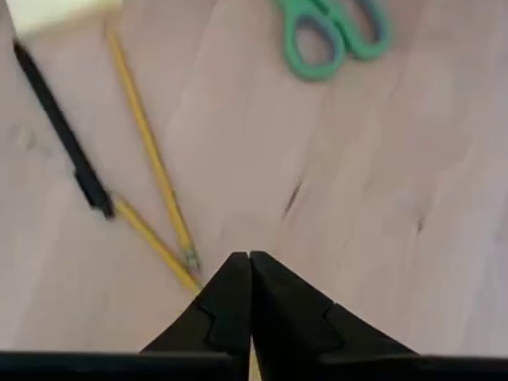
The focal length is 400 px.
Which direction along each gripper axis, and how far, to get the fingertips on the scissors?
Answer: right by 69 mm, up by 82 mm and forward by 208 mm
